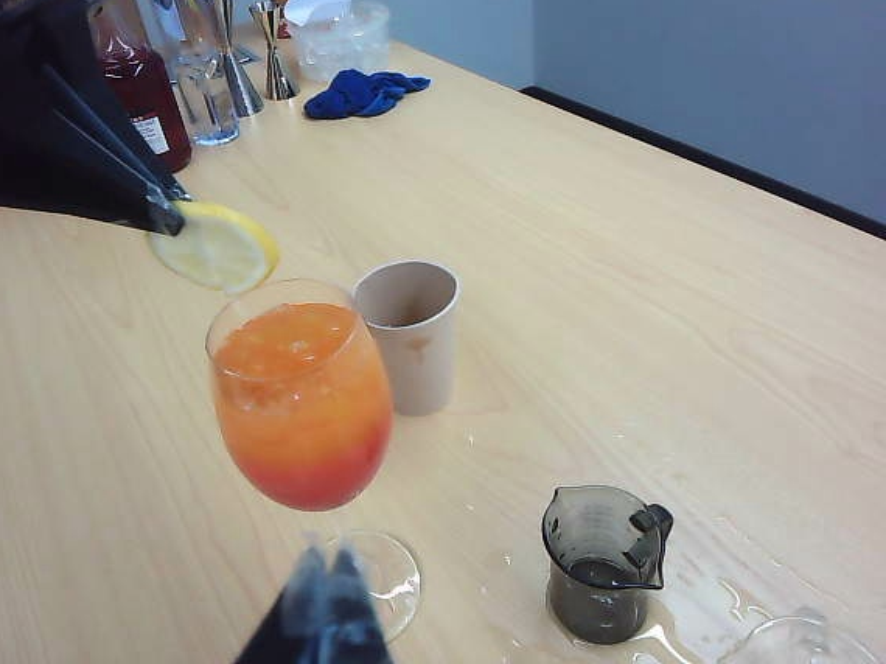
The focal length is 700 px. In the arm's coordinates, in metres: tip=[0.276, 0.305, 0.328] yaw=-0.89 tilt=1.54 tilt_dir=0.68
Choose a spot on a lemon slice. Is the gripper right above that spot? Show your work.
Lemon slice: at (224, 251)
Where the gripper would land: below the image
Error right in the image ~ -0.067 m
Error up in the image ~ 0.181 m
Image right, in the arm's axes = (cos(yaw), sin(yaw)) = (cos(-0.89), sin(-0.89)) = (0.629, -0.777)
Image up, in the arm's axes = (-sin(yaw), cos(yaw)) = (0.777, 0.629)
Move = error right * image right + error up * image up = -0.067 * (0.629, -0.777) + 0.181 * (0.777, 0.629) = (0.098, 0.166) m
New position = tip + move = (0.276, 0.305) + (0.098, 0.166) = (0.374, 0.471) m
Length of the move = sqrt(0.098**2 + 0.166**2) = 0.193 m
Lined up (within 0.02 m)? 0.193 >= 0.02, so no
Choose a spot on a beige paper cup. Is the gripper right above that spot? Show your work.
Beige paper cup: at (408, 297)
Where the gripper would land: below the image
Error right in the image ~ -0.008 m
Error up in the image ~ 0.371 m
Image right, in the arm's axes = (cos(yaw), sin(yaw)) = (cos(-0.89), sin(-0.89)) = (0.629, -0.777)
Image up, in the arm's axes = (-sin(yaw), cos(yaw)) = (0.777, 0.629)
Move = error right * image right + error up * image up = -0.008 * (0.629, -0.777) + 0.371 * (0.777, 0.629) = (0.283, 0.240) m
New position = tip + move = (0.276, 0.305) + (0.283, 0.240) = (0.559, 0.545) m
Length of the move = sqrt(0.283**2 + 0.240**2) = 0.371 m
Lined up (within 0.02 m)? 0.371 >= 0.02, so no
